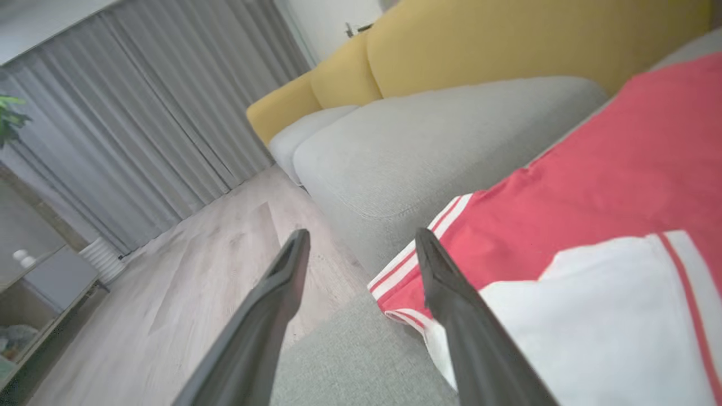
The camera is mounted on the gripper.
Distance of the sleeve at (x=592, y=316) from camera < 0.92 feet? Answer yes or no.
yes
Estimate how far from the lens the point at (x=173, y=323) is. Give it in feet.
3.9 feet
Does the point at (x=127, y=42) fall at a range of less than 17 feet from the camera? Answer yes or no.
yes
Depth estimate for the wooden floor at (x=186, y=282), please. Give it in feet.
5.0 feet
Can you tell if the point at (x=419, y=360) is closer to the camera than the point at (x=100, y=168)? Answer yes or no.
yes
Give me the depth of the point at (x=656, y=267). Give it in feet.
0.5 feet
